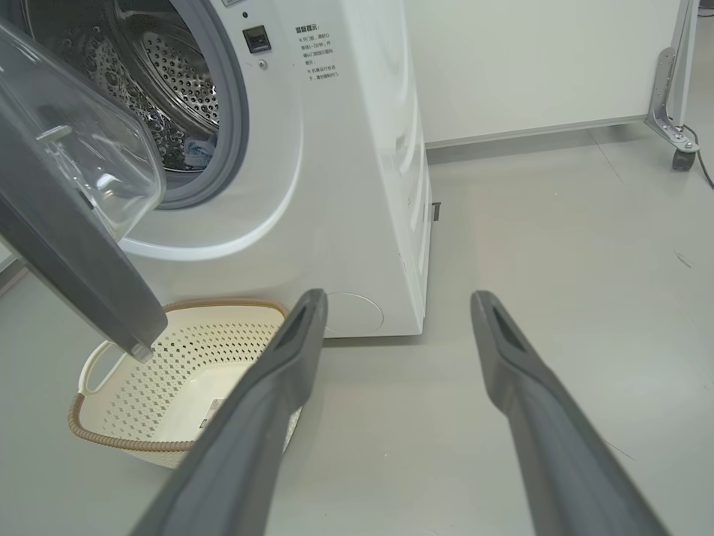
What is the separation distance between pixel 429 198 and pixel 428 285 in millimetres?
266

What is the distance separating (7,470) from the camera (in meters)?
0.617

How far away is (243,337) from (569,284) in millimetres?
563

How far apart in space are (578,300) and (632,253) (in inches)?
6.37

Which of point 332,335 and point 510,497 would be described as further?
point 332,335

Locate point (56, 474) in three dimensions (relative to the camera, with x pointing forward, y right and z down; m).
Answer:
(0.585, -0.480, 0.330)

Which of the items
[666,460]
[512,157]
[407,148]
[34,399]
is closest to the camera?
[666,460]

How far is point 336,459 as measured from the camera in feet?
1.597

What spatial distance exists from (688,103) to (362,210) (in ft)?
3.944

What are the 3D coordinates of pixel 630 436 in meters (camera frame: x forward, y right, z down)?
(0.407, 0.332, 0.204)

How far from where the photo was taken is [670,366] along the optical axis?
0.459 m

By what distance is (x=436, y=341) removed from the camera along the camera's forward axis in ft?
1.970

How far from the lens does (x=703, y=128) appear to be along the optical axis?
2.944 feet

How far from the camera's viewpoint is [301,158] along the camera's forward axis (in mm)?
417

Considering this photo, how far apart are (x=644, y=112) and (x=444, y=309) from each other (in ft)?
2.393

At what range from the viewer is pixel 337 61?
351 millimetres

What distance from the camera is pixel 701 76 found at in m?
1.150

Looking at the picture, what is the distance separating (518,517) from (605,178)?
30.78 inches

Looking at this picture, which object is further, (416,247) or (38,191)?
(416,247)

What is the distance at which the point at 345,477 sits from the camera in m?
0.465

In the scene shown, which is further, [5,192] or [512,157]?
[512,157]

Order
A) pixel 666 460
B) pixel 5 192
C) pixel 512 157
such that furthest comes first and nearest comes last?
pixel 512 157
pixel 666 460
pixel 5 192

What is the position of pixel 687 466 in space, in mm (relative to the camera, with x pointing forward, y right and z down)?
(365, 372, 223)
